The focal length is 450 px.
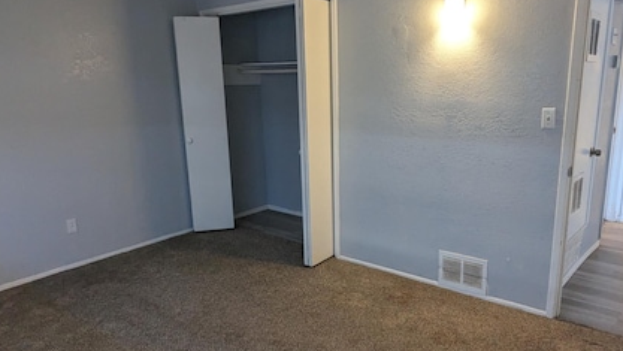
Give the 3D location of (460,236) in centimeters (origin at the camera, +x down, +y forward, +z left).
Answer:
(41, 290, -100)

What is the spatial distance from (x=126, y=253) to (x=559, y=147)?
346 cm

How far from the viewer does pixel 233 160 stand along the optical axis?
4909 millimetres

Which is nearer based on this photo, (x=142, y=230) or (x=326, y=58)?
(x=326, y=58)

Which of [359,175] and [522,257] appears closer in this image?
[522,257]

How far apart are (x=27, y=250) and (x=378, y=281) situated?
260 centimetres

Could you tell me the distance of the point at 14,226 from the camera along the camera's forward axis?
337 cm

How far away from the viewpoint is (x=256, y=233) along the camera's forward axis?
14.3ft

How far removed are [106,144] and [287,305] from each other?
208 cm

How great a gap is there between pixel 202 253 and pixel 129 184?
874 millimetres

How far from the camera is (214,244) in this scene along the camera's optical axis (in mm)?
4100

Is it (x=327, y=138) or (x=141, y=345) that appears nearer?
(x=141, y=345)

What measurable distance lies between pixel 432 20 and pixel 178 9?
2440 millimetres

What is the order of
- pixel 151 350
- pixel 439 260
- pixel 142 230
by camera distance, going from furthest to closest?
pixel 142 230 > pixel 439 260 > pixel 151 350

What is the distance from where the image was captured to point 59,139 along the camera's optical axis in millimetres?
3526

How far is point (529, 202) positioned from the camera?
101 inches

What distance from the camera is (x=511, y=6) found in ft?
8.07

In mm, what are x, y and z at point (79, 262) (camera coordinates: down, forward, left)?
(703, 3734, 1853)

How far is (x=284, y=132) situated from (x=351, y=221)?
176 centimetres

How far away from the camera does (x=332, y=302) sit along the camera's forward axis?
9.56 ft

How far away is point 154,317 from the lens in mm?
2851

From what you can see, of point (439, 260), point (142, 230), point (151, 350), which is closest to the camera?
point (151, 350)

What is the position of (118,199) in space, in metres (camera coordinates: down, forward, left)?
(0.21, 3.93, 1.63)
